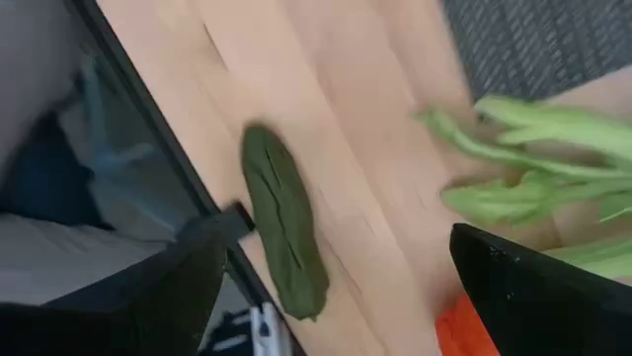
Query: Hey, how wide's the dark green cucumber? Reply in plain English.
Result: 4 cm, roughly.
Query: Actual length of the dark green cucumber, please. Reply in plain English.
Result: It comes to about 14 cm.
Query: Let me know the depth of the dark green cucumber. Reply in plain English.
Result: 20 cm or so.
